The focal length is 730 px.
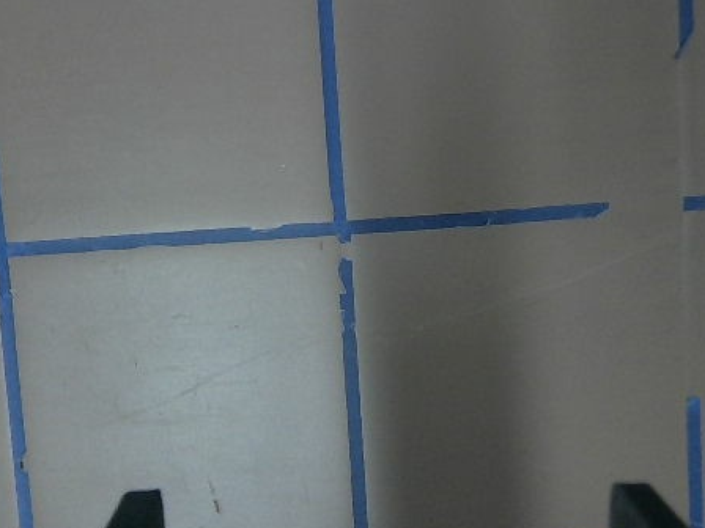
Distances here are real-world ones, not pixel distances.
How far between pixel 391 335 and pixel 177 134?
20.6 centimetres

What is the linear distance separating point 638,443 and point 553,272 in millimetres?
140

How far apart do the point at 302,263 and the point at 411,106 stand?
13.3cm

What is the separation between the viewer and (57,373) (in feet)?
1.701

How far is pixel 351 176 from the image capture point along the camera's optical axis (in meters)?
0.508

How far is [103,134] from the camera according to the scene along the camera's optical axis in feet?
1.640

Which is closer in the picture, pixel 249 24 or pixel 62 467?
pixel 249 24

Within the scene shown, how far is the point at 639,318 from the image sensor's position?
525 millimetres

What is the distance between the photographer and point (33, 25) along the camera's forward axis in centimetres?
49.0

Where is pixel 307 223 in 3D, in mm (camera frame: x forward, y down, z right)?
(511, -28, -32)

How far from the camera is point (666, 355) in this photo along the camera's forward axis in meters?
0.529

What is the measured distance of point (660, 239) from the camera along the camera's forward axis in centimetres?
51.9

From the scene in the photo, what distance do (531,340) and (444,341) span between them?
6.1 cm

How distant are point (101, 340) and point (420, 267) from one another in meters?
0.233

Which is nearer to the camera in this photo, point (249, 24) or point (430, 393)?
point (249, 24)

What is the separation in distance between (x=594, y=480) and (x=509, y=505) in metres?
0.064

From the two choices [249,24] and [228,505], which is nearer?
[249,24]

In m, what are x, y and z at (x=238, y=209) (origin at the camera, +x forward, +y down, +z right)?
(0.509, -0.038, -0.080)

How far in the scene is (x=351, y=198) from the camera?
0.510 m

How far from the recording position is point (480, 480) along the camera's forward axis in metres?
0.535

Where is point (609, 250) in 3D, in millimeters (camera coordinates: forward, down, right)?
(519, -10, 180)
